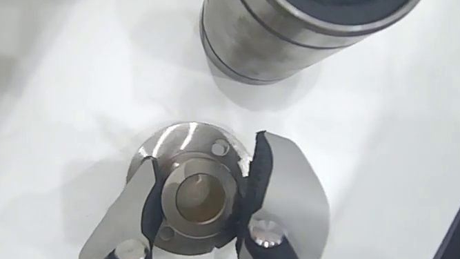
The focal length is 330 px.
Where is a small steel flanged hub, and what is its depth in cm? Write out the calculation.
Position in the image: (203, 164)
Endpoints: (171, 252), (198, 122)
Size in the image = √((198 − 171)² + (252 − 122)²) = 133 px
True size ≈ 5.1 cm
Depth = focal length × true size / size in the image = 330 × 5.1 / 133 = 12.7 cm
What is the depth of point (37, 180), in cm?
14.1
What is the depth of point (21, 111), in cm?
13.8
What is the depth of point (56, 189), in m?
0.141
